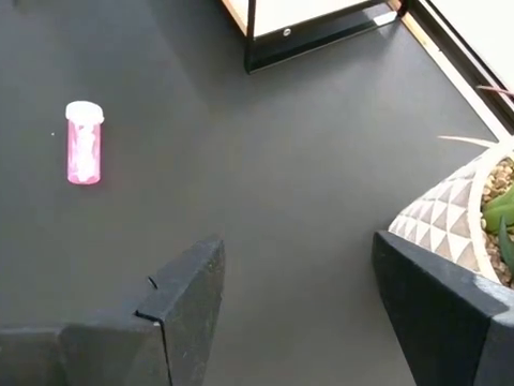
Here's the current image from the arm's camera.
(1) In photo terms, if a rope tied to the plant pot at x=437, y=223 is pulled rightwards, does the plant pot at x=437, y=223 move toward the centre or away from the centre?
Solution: Away from the centre
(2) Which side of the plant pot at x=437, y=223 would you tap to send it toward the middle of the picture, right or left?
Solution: Right
